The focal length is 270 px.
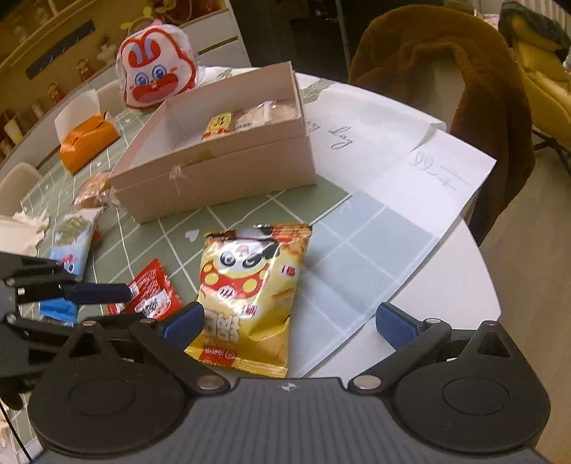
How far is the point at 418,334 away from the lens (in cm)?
8.5

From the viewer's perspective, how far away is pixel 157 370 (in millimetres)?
55

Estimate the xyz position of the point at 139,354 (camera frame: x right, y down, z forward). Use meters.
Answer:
(-0.049, 0.038, 0.072)

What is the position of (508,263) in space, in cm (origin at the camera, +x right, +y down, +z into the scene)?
(86.6, 8.8, 78.5)

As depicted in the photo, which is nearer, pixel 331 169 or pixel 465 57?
pixel 331 169

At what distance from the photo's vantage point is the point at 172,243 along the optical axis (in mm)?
235

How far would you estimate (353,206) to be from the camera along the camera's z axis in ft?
0.706

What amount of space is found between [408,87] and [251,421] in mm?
702

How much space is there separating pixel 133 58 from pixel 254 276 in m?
0.629

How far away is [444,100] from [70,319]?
768 mm

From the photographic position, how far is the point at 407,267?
0.172 meters

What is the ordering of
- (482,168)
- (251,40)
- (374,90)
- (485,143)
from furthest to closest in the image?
(251,40), (374,90), (485,143), (482,168)

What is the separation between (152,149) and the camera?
307 mm

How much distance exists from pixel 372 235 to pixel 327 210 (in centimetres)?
4.5

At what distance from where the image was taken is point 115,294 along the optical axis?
0.183 meters

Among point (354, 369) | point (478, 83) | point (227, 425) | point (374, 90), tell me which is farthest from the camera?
point (374, 90)

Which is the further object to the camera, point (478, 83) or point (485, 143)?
point (485, 143)

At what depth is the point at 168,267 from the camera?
220 millimetres

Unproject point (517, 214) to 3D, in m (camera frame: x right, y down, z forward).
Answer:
(1.049, -0.123, 0.883)

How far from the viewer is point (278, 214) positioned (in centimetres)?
22.5

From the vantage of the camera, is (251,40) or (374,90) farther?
(251,40)

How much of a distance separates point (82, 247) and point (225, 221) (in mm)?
182

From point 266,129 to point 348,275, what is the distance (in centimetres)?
12.5
